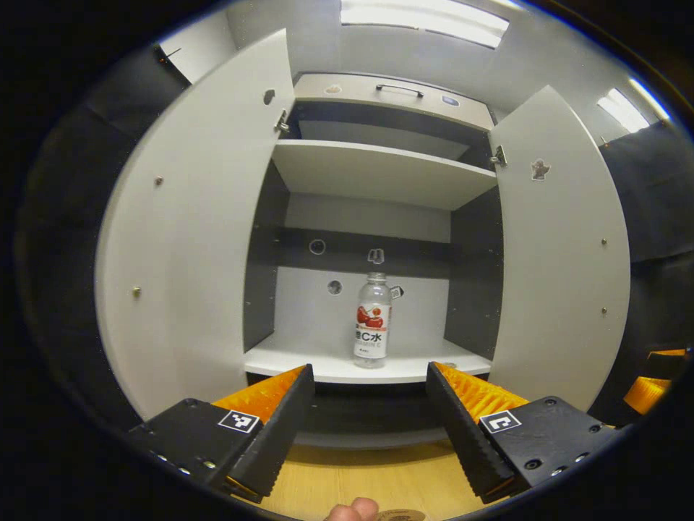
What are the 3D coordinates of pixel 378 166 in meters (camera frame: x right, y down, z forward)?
(0.057, -0.214, 0.431)

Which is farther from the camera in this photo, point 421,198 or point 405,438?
point 421,198

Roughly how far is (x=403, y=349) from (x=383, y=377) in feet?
0.69

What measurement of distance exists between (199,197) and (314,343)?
470mm

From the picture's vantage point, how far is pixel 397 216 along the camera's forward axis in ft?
2.05

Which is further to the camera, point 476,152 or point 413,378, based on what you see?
point 476,152

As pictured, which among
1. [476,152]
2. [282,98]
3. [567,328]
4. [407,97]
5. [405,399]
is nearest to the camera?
[567,328]

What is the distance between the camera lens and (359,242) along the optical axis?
61.4 cm

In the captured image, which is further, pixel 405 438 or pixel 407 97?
pixel 407 97

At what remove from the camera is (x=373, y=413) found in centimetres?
46.3

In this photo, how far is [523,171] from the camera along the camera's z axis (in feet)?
0.99

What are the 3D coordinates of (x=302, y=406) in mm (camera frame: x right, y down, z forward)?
(-32, 103, 119)

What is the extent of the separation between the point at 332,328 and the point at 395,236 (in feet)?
1.07

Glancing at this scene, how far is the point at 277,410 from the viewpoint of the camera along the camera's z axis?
87 mm

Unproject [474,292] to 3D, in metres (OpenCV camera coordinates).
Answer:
(0.289, 0.084, 0.473)

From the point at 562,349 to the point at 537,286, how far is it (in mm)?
123

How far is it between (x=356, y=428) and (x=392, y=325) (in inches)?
12.88

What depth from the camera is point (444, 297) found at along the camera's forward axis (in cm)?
61.9

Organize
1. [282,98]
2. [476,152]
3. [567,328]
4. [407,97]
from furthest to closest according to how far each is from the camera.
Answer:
[476,152]
[407,97]
[282,98]
[567,328]

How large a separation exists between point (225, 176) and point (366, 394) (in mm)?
671

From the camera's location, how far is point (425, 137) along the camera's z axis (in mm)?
496

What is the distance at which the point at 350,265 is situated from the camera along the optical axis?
60.7cm

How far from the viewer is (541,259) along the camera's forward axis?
0.27 m
